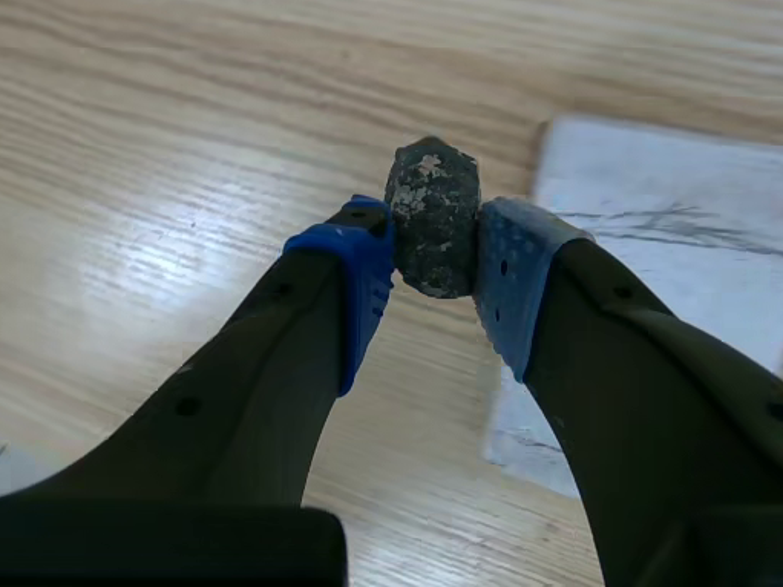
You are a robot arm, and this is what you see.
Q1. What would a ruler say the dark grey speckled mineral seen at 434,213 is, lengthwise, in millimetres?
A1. 38 millimetres

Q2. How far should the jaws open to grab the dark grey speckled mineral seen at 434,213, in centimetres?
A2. 2.0 centimetres

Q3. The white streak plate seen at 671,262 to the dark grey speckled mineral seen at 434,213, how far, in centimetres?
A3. 5.5 centimetres

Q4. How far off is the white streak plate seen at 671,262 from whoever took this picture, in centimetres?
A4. 13.6 centimetres

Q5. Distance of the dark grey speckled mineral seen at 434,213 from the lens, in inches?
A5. 5.4 inches

